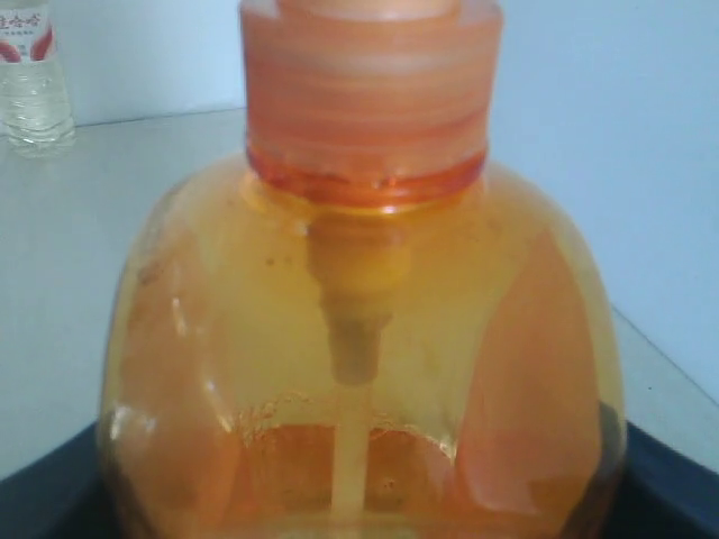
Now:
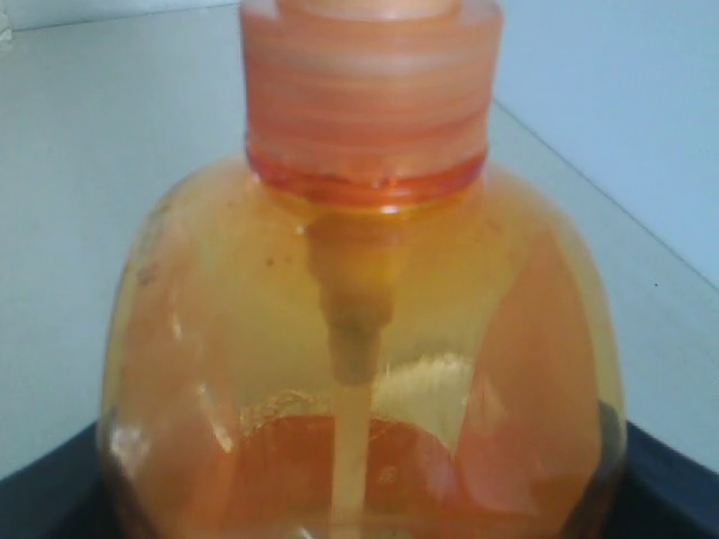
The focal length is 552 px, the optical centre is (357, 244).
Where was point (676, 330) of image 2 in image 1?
[670, 432]
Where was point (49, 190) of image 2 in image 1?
[108, 279]
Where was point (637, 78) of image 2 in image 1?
[631, 199]
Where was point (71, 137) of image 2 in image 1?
[127, 229]
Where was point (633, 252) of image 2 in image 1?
[630, 353]
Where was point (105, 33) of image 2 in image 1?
[156, 129]
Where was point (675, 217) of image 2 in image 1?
[668, 324]
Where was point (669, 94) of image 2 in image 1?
[659, 217]
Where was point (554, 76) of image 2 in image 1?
[558, 189]
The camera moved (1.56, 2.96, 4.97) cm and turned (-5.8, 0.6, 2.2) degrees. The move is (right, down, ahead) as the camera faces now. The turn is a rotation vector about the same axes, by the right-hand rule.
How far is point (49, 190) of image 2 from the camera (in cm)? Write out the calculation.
Same point in image 1: (108, 279)
Lens distortion: small
Without the rotation = (108, 279) rotated by (5.8, -0.6, -2.2) degrees = (102, 233)
Disparity in x = 102 - 49 = 53 px
Pixels from centre = 102 - 357 = -255 px
Depth = (focal length · move right - pixels from centre · move ahead) / disparity = (552 · 1.56 - (-255) · 4.97) / 53 = (861.12 - (-1267.35)) / 53 = 2128.47 / 53 = 40.2 cm
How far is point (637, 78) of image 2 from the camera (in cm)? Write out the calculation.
Same point in image 1: (631, 199)
Lens distortion: small
Without the rotation = (631, 199) rotated by (5.8, -0.6, -2.2) degrees = (625, 132)
Disparity in y = 132 - 78 = 54 px
Pixels from centre = 132 - 244 = -112 px
Depth = (focal length · move down - pixels from centre · move ahead) / disparity = (552 · 2.96 - (-112) · 4.97) / 54 = (1633.92 - (-556.64)) / 54 = 2190.56 / 54 = 40.6 cm
